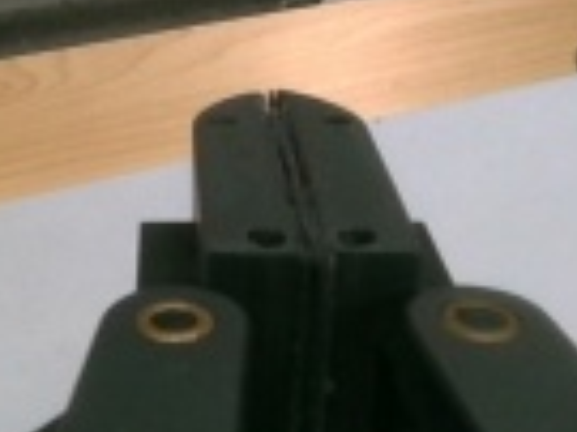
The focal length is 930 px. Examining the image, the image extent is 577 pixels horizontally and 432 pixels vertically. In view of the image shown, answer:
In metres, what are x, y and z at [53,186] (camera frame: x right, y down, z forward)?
(-0.084, -0.011, 0.325)

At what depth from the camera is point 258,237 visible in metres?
0.084

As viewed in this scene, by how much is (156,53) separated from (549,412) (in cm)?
33.8

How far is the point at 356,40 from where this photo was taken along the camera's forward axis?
0.414 meters

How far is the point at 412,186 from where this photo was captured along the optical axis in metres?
0.321

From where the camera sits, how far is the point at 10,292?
0.264 meters

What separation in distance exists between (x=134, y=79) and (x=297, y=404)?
0.995ft

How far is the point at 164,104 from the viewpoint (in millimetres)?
364

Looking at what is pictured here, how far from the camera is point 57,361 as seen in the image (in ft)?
0.825

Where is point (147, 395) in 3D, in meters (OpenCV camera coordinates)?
(-0.010, 0.012, 0.064)

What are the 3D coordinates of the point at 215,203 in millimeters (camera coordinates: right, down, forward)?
(-7, -1, 88)

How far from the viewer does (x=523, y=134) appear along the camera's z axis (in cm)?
35.0

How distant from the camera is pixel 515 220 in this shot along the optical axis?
1.046 feet

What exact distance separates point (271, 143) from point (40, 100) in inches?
10.73

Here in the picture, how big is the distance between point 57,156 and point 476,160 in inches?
5.93

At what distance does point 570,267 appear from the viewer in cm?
30.7

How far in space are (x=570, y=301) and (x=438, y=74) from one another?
14.1cm
